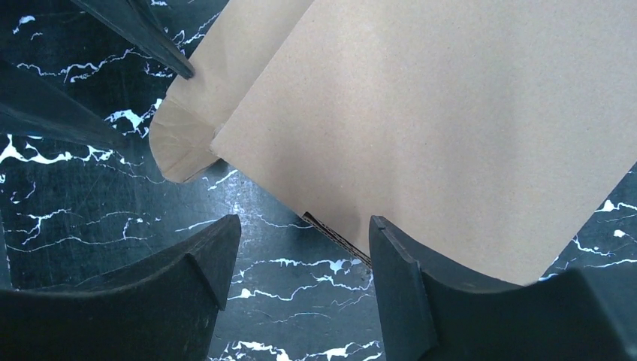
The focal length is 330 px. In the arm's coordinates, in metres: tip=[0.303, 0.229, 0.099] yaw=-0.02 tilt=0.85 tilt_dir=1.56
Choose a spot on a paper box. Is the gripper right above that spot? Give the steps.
Paper box: pixel (434, 114)
Where the gripper would land: (304, 216)
Gap right in the image ≈ 0.066 m
Gap up in the image ≈ 0.051 m
Image right, in the arm's axes = (cos(yaw), sin(yaw)) = (cos(-0.02), sin(-0.02)) = (1.000, -0.020)
Image up, in the arm's axes = (-sin(yaw), cos(yaw)) = (0.020, 1.000)
Move = gap right × image right + gap up × image up = 0.066 × (1.000, -0.020) + 0.051 × (0.020, 1.000) = (0.067, 0.050) m
Target = tip + move = (0.303, 0.229) + (0.067, 0.050) = (0.370, 0.279) m
Distance to move = √(0.067² + 0.050²) = 0.084 m
Lined up (within 0.02 m)? 0.084 ≥ 0.02, so no
